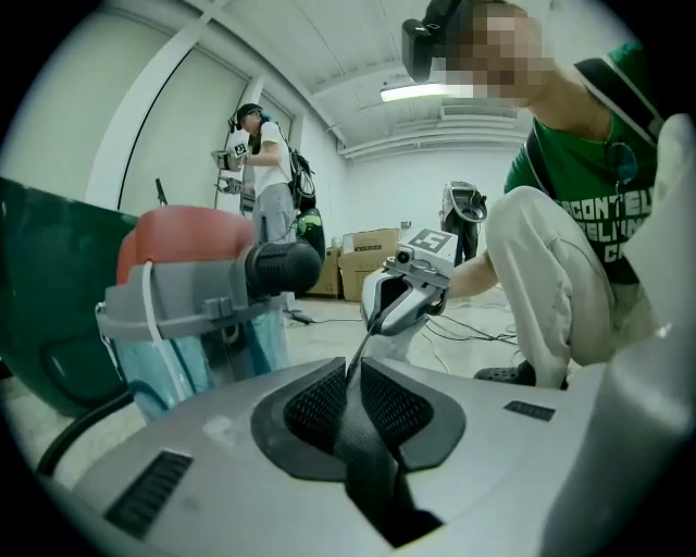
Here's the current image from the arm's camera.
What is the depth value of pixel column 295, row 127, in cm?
174.9 cm.

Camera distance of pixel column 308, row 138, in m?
1.862 m.

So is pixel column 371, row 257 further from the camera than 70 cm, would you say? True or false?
True.

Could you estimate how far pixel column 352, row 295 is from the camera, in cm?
156.7 cm.

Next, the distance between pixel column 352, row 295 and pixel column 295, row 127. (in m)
2.380 m.

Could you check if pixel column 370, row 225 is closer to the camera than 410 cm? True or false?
True.

